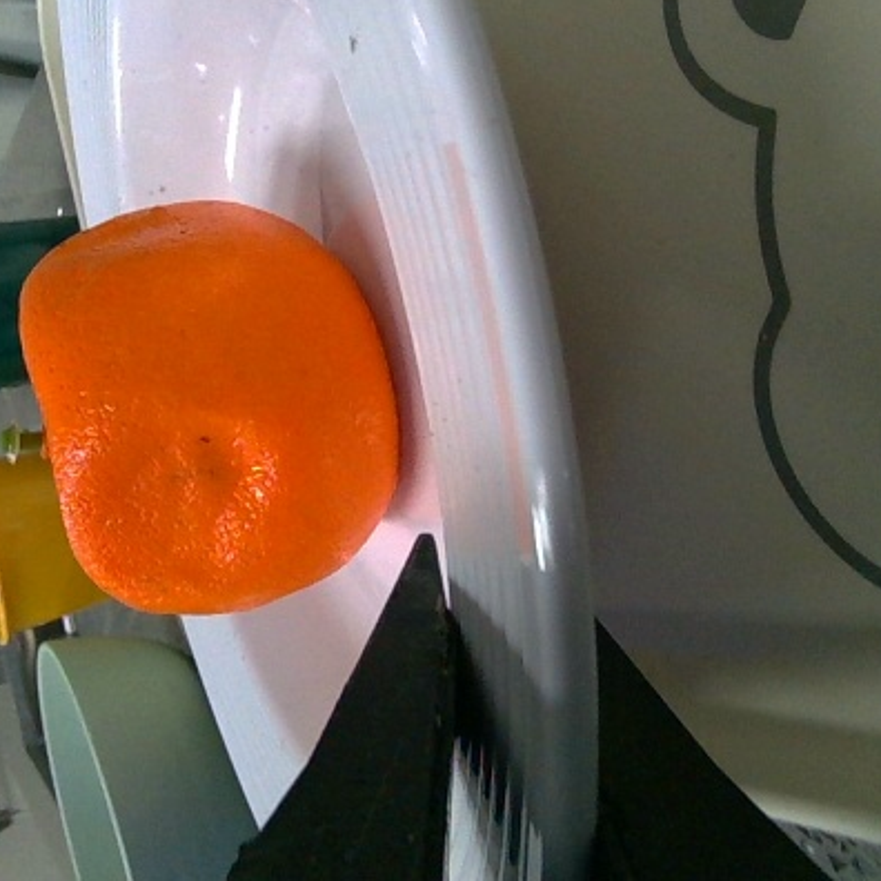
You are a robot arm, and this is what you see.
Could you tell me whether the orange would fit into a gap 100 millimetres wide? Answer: yes
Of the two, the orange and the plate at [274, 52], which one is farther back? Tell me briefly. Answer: The farther one is the plate.
